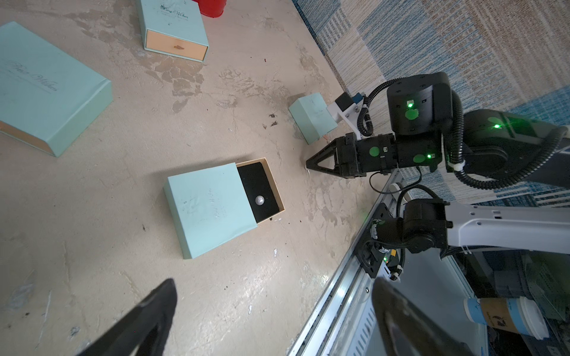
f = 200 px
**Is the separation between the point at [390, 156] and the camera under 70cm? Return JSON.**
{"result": true}

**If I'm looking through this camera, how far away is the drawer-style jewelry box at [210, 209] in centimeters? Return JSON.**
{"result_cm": 23.8}

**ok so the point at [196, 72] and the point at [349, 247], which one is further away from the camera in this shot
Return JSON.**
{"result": "point at [349, 247]"}

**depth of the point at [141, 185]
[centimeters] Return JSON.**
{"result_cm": 24.0}

